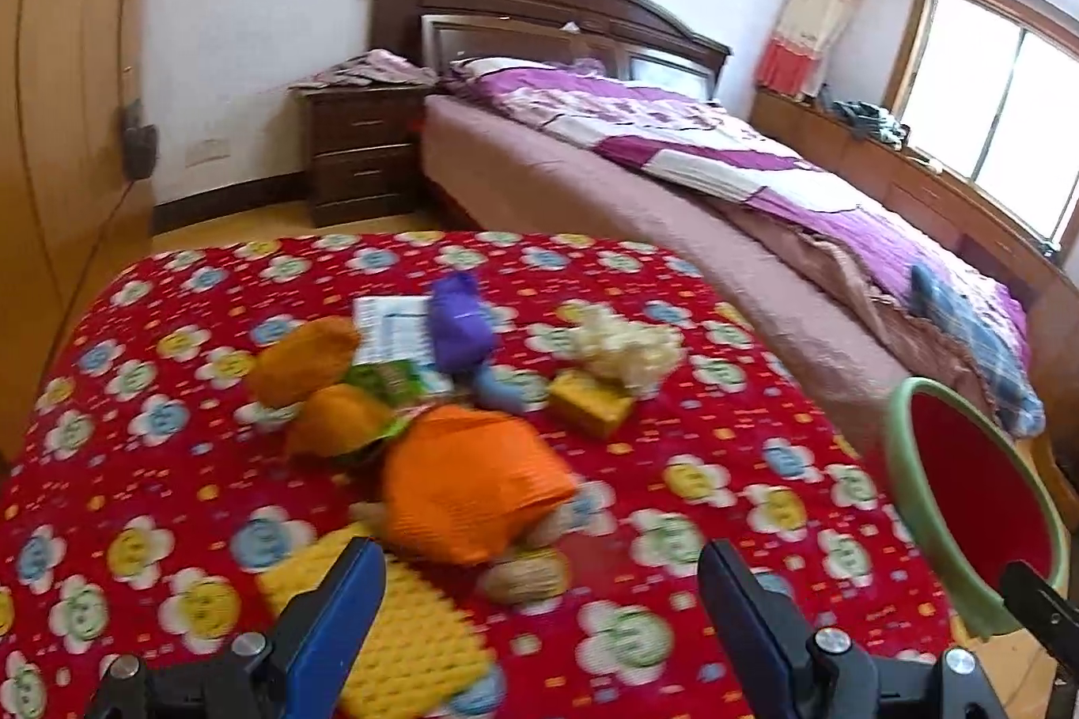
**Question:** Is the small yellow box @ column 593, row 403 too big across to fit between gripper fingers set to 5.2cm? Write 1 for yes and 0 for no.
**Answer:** 0

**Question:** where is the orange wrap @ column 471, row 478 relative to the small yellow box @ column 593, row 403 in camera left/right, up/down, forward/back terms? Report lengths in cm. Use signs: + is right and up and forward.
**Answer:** -5.6, -3.2, -7.1

